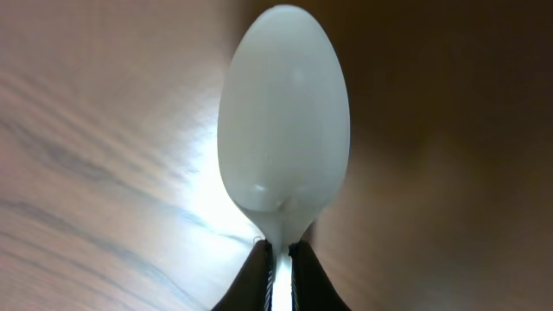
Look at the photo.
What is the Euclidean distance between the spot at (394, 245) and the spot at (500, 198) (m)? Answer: 0.058 meters
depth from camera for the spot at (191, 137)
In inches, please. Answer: 5.2 inches
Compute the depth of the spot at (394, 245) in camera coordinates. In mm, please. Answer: 154 millimeters
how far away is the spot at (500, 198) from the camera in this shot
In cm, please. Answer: 14.1 centimeters
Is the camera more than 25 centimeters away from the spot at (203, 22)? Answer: no
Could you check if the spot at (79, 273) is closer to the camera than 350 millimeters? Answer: yes
